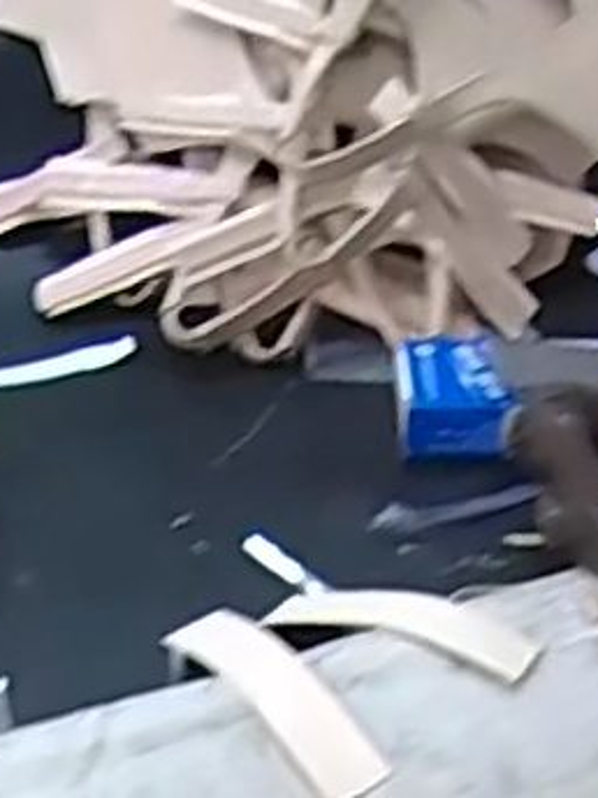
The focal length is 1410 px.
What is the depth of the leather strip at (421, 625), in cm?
40.1
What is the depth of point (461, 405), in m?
0.482
